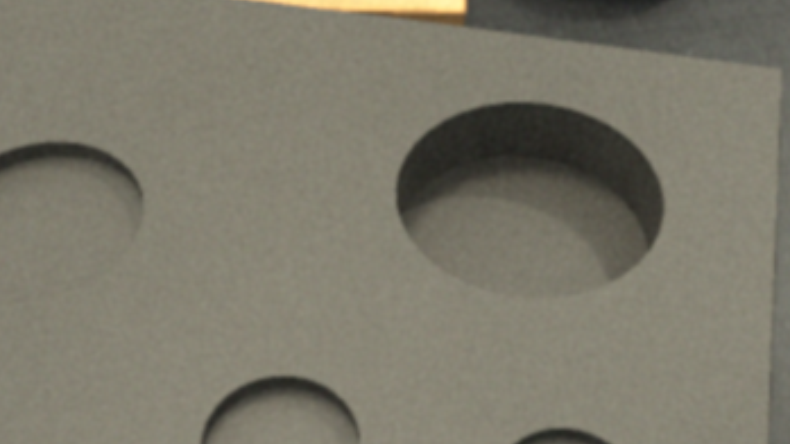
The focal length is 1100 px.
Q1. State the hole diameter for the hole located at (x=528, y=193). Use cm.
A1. about 5.5 cm

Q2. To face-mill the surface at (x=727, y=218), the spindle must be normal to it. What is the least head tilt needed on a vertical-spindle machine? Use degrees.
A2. about 0 deg

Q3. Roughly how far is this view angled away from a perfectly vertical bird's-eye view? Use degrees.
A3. about 41 deg

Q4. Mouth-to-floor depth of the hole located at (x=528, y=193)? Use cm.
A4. about 1.7 cm

